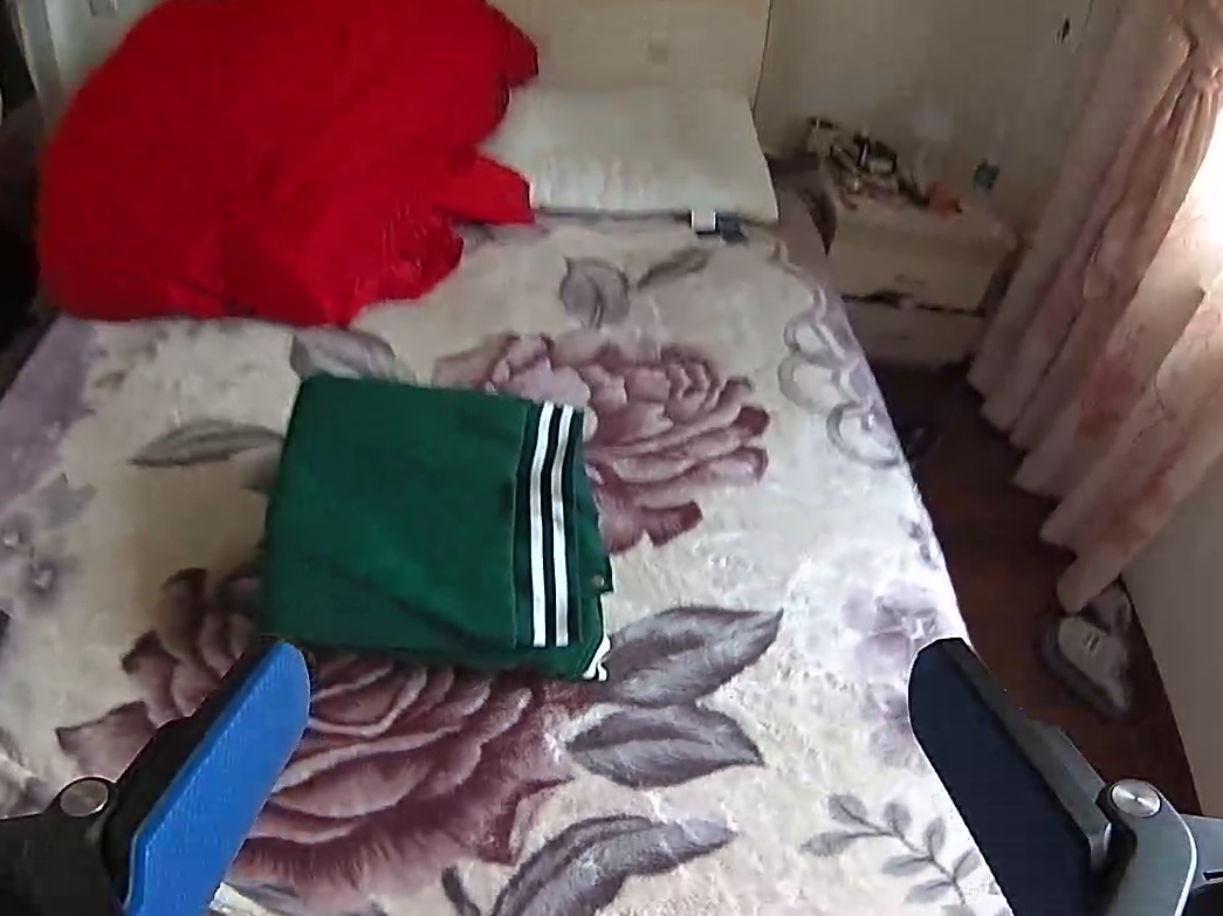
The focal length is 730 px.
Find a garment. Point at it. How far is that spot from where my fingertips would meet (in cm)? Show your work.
Where the fingertips would meet: pixel (613, 646), depth ~ 12.9 cm
Garment: pixel (414, 578), depth ~ 57.8 cm
Ahead = object depth - fingertip depth = 57.8 - 12.9 = 44.9 cm
Right of the fingertips ~ -15.8 cm
Down from the fingertips ~ 7.3 cm
Straight-line distance = sqrt(ahead**2 + right**2 + down**2) = sqrt(44.9**2 + (-15.8)**2 + 7.3**2) = 48.2 cm
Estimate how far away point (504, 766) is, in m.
0.578
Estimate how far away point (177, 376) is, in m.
0.860
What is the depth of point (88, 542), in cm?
66.5
